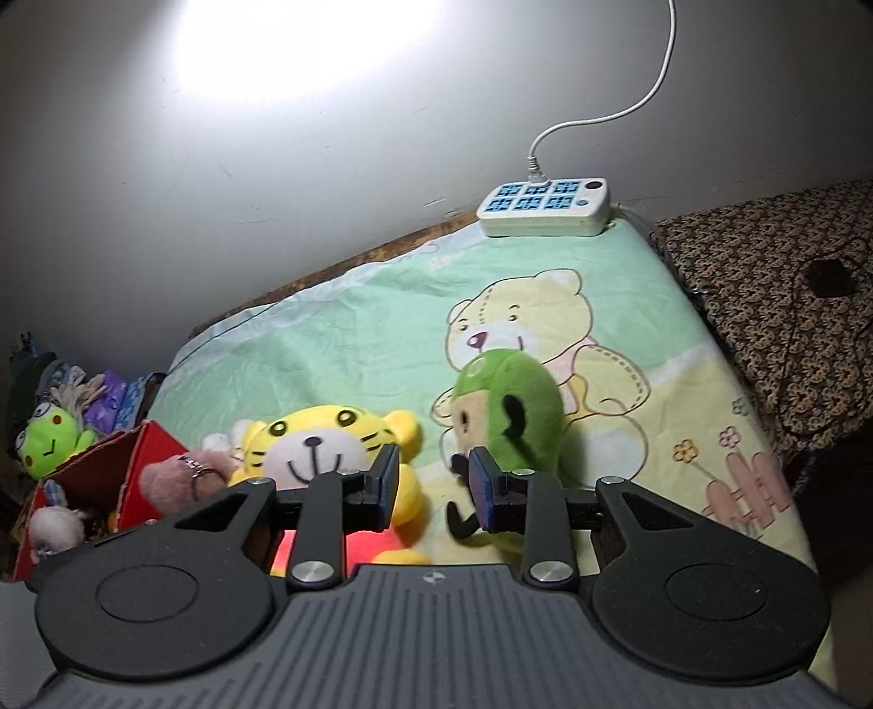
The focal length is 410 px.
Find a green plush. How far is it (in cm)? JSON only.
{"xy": [495, 380], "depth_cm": 24.4}
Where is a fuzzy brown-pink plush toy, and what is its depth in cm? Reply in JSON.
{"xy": [174, 483], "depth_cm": 22.8}
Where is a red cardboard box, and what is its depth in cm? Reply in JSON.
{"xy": [98, 478], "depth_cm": 32.0}
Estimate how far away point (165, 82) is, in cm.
40.3
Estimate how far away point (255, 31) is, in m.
0.381
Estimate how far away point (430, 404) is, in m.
0.360
